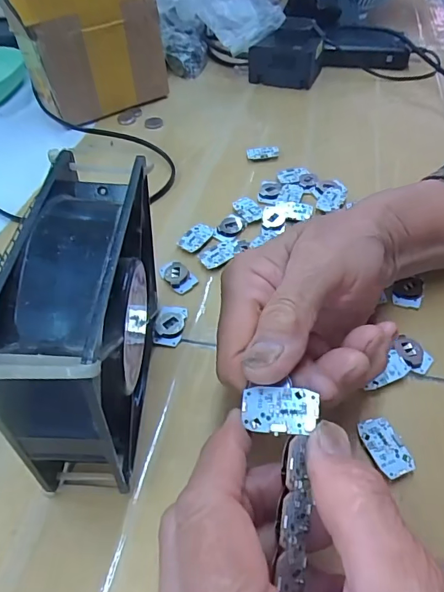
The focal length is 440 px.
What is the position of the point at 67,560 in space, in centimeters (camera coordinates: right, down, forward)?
(-7.0, 11.9, 20.6)

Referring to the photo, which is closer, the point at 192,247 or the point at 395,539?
the point at 395,539

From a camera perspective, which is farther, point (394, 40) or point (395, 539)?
point (394, 40)

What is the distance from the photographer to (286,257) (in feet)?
0.669

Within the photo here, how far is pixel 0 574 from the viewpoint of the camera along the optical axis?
20.3 centimetres

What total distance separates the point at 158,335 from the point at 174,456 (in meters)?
0.074

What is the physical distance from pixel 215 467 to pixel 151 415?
0.105 m

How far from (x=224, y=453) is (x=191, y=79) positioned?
0.495m

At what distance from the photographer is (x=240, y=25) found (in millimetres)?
487

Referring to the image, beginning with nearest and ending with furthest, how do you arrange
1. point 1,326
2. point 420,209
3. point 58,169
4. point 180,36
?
1. point 1,326
2. point 58,169
3. point 420,209
4. point 180,36

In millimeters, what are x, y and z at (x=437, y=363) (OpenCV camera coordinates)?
(127, 40, 256)

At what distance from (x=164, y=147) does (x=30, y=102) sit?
0.625 feet

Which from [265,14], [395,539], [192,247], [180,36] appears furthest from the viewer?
[180,36]

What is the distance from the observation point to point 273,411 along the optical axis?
0.573 ft

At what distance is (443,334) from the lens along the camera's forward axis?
10.61 inches

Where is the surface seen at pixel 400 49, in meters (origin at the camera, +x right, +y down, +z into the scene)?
(0.219, -0.302, 0.514)

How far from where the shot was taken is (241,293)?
7.85 inches

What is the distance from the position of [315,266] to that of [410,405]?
4.30 inches

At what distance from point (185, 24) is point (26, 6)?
24.1 centimetres

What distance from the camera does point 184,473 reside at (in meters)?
0.226

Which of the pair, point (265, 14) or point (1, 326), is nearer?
point (1, 326)

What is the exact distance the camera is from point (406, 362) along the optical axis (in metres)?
0.253

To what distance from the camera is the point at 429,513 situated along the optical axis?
20.7 centimetres
